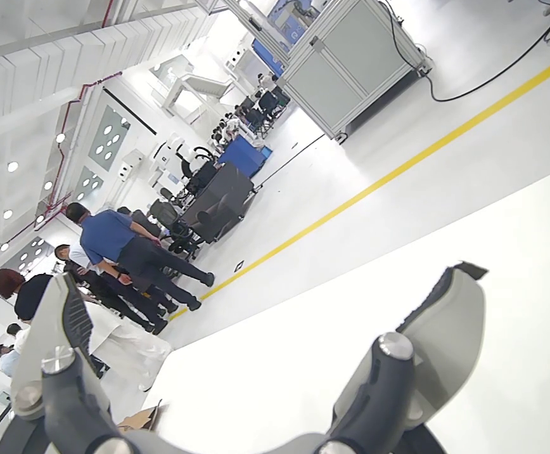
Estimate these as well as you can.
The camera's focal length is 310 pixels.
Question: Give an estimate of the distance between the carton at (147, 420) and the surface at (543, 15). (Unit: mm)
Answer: 2789

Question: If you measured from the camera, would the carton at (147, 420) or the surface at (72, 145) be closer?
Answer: carton at (147, 420)

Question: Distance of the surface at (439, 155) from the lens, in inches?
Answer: 67.0

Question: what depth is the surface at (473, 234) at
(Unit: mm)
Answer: 356

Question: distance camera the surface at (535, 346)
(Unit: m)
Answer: 0.235

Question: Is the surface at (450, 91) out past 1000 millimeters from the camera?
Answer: yes

